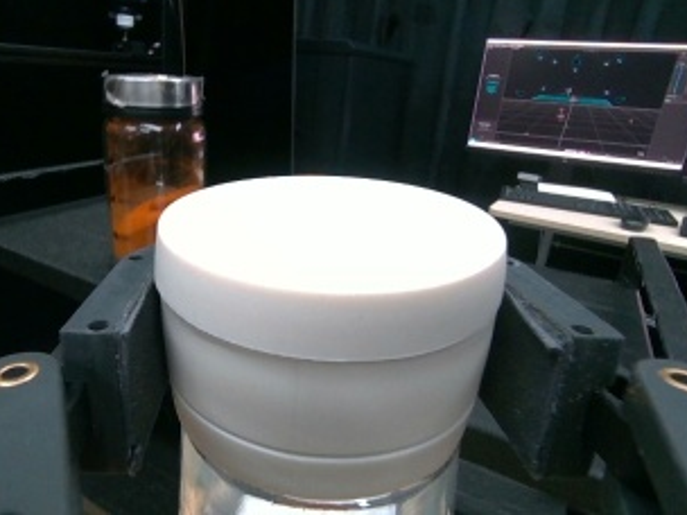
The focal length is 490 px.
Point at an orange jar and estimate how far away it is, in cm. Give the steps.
Position in the image: (154, 159)
Edge pixels: (104, 166), (204, 163)
Size in the image = sqrt((204 - 104)^2 + (166 - 163)^2) = 100 px
Physical size ≈ 5.5 cm
Distance from the camera = focal length * physical size / size in the image = 490 * 5.5 / 100 = 26.9 cm
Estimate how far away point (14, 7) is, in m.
1.051
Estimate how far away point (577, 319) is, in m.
0.072
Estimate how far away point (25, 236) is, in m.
0.329
